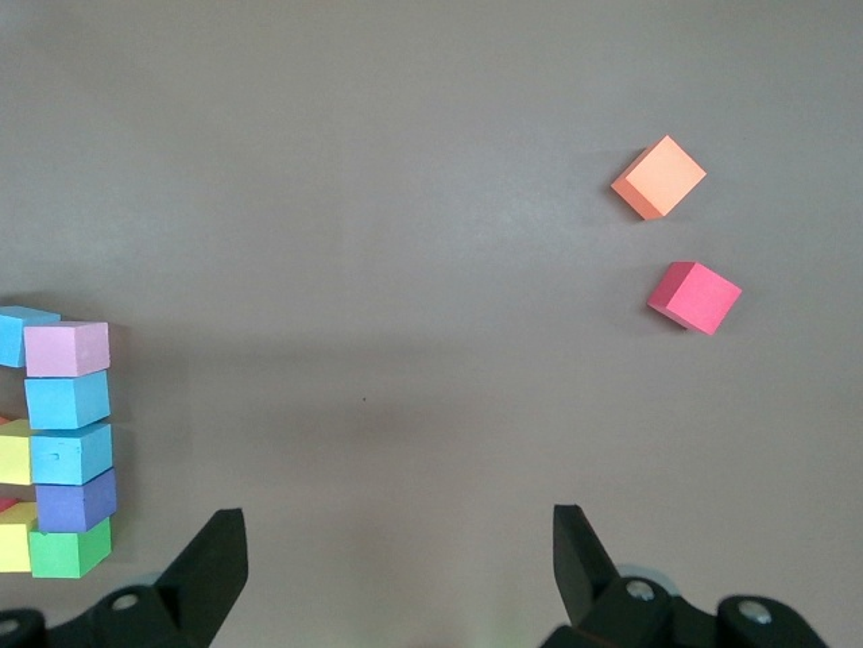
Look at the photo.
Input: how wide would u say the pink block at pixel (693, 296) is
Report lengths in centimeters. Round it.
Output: 8cm
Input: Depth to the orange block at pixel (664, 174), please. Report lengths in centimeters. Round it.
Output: 55cm
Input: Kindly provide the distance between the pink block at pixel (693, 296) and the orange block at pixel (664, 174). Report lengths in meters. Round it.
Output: 0.14m
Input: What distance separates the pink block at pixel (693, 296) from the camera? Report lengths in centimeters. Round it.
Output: 57cm
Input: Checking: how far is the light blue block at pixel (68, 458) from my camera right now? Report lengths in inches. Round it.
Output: 25in
